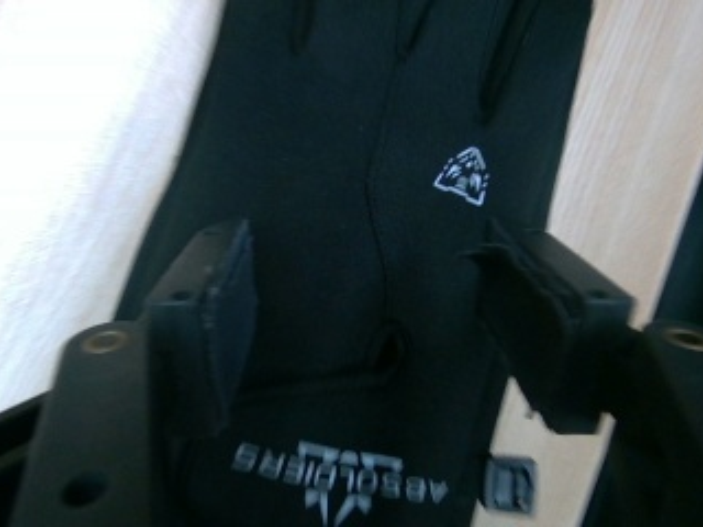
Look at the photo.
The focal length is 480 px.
farther one between point [258, 348] and point [510, 391]: Point [510, 391].
depth to point [343, 295]: 10.9 cm.
point [313, 51] range from camera: 11.7 cm.
viewer distance to point [335, 157]: 11.4 cm.
3D dist point [510, 391] to point [343, 295]: 7.6 cm.
